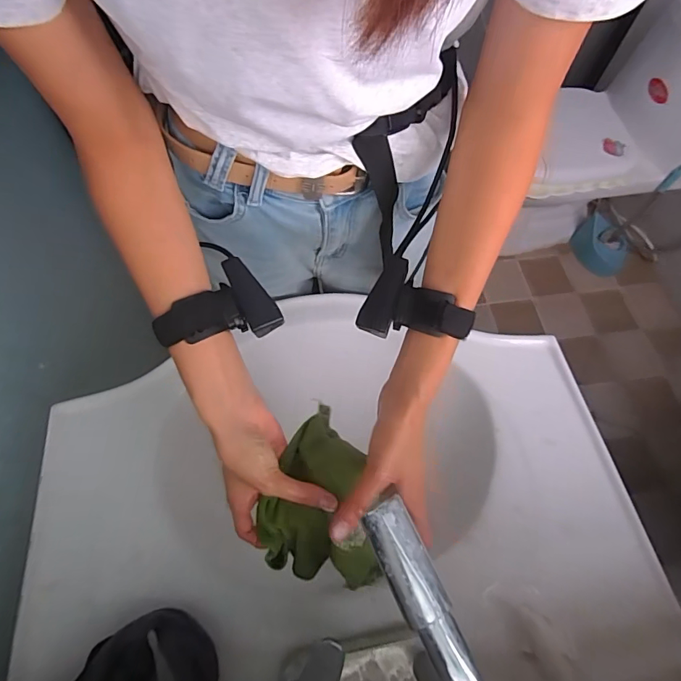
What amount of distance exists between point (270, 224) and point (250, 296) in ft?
0.282

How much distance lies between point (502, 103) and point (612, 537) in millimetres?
435

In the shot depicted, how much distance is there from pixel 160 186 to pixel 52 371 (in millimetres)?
335

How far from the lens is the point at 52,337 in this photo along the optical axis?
55.4 centimetres

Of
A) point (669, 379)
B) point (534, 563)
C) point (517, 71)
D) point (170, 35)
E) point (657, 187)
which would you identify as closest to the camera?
point (170, 35)

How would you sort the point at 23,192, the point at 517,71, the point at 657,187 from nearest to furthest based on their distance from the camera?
1. the point at 517,71
2. the point at 23,192
3. the point at 657,187

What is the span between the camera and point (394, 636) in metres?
0.392

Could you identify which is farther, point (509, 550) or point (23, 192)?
point (23, 192)

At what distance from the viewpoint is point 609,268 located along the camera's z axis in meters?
1.470

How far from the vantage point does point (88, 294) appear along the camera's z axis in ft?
2.063

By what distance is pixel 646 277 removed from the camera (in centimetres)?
150.7

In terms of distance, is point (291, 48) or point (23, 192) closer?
point (291, 48)

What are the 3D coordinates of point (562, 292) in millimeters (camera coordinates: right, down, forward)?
(815, -185, 1645)

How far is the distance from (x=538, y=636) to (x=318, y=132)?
18.09 inches

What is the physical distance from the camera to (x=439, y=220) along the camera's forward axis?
0.355 metres

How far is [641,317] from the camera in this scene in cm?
148.7

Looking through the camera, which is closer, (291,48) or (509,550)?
(291,48)

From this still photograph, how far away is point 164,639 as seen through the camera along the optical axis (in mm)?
369

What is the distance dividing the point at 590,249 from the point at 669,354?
39.8cm

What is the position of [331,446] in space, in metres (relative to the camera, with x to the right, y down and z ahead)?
(-0.009, 0.093, 0.414)

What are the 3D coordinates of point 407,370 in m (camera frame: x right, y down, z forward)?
(0.053, 0.022, 0.365)

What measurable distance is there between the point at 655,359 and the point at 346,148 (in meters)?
1.475

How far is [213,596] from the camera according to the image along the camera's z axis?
0.449 meters
